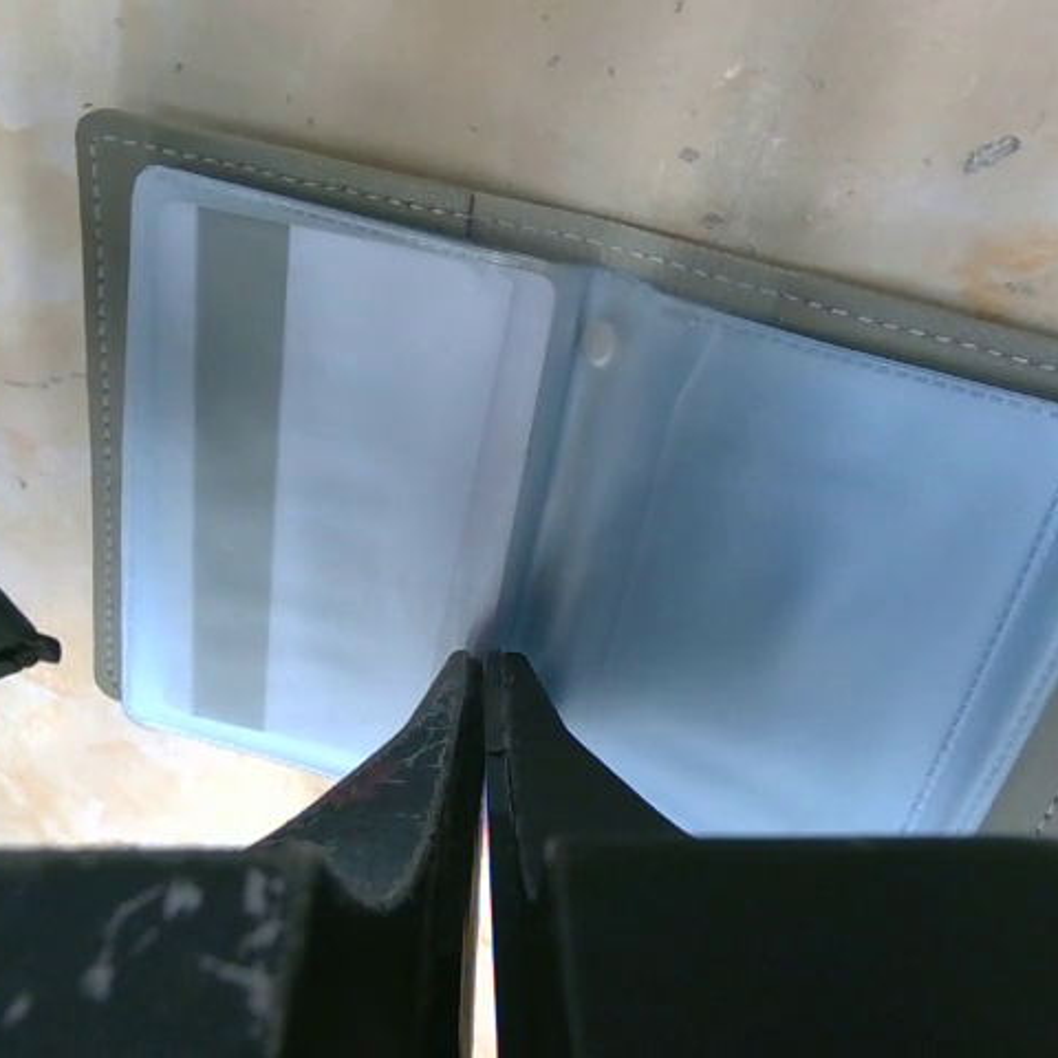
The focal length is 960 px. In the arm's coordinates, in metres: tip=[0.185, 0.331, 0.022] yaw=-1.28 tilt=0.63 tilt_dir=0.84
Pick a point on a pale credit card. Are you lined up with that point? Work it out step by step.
Pale credit card: at (331, 441)
Going straight down, the gripper lands at: (491, 666)
Offset right in the picture: about -0.024 m
Offset up in the picture: about 0.034 m
Picture right, in the arm's axes = (cos(yaw), sin(yaw)) = (cos(-1.28), sin(-1.28)) = (0.287, -0.958)
Picture up, in the arm's axes = (-sin(yaw), cos(yaw)) = (0.958, 0.287)
Move = offset right * picture right + offset up * picture up = -0.024 * (0.287, -0.958) + 0.034 * (0.958, 0.287) = (0.026, 0.033) m
Goal = tip + move = (0.185, 0.331) + (0.026, 0.033) = (0.211, 0.364) m
Length of the move = sqrt(0.026^2 + 0.033^2) = 0.042 m
Lined up (within 0.02 m)? 0.042 >= 0.02, so no
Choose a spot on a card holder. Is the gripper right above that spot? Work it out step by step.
Card holder: at (836, 530)
Going straight down, the gripper lands at: (491, 666)
Offset right in the picture: about 0.048 m
Offset up in the picture: about 0.028 m
Picture right, in the arm's axes = (cos(yaw), sin(yaw)) = (cos(-1.28), sin(-1.28)) = (0.287, -0.958)
Picture up, in the arm's axes = (-sin(yaw), cos(yaw)) = (0.958, 0.287)
Move = offset right * picture right + offset up * picture up = 0.048 * (0.287, -0.958) + 0.028 * (0.958, 0.287) = (0.041, -0.038) m
Goal = tip + move = (0.185, 0.331) + (0.041, -0.038) = (0.226, 0.293) m
Length of the move = sqrt(0.041^2 + (-0.038)^2) = 0.056 m
Lined up (within 0.02 m)? 0.056 >= 0.02, so no
